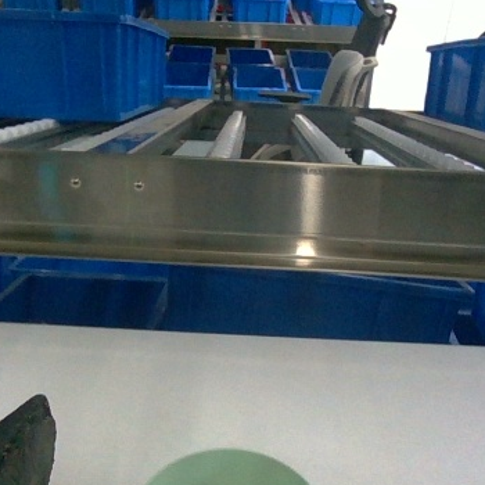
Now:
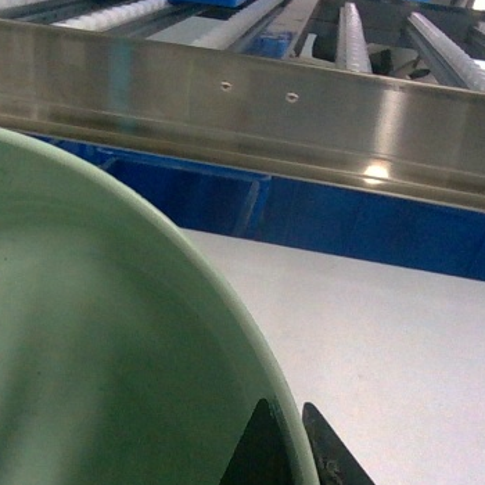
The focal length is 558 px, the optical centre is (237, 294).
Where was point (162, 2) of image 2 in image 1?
[50, 122]
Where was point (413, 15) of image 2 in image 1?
[296, 117]
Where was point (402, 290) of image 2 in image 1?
[280, 358]
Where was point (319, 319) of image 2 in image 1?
[193, 395]
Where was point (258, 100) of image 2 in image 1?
[108, 192]
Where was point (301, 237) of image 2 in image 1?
[204, 325]
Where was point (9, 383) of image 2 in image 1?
out of view
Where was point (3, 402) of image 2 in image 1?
out of view
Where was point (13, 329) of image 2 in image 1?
out of view
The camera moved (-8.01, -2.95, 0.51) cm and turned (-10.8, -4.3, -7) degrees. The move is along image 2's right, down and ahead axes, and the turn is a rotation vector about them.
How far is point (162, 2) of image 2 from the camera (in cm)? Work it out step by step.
Same point in image 1: (50, 122)
Lens distortion: small
With the camera's turn undone = (50, 122) rotated by (10.8, 4.3, 7) degrees = (112, -17)
Shift in x = 112 - 162 = -50 px
Pixels from centre = 112 - 237 = -125 px
Depth = (focal length * move right - pixels from centre * move ahead) / shift = (558 * (-8.01) - (-125) * 0.51) / (-50) = (-4469.58 - (-63.75)) / (-50) = -4405.83 / (-50) = 88.1 cm
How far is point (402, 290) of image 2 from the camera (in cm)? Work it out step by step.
Same point in image 1: (280, 358)
Lens distortion: small
With the camera's turn undone = (280, 358) rotated by (10.8, 4.3, 7) degrees = (320, 260)
Shift in x = 320 - 402 = -82 px
Pixels from centre = 320 - 237 = 83 px
Depth = (focal length * move right - pixels from centre * move ahead) / shift = (558 * (-8.01) - 83 * 0.51) / (-82) = (-4469.58 - 42.33) / (-82) = -4511.91 / (-82) = 55.0 cm
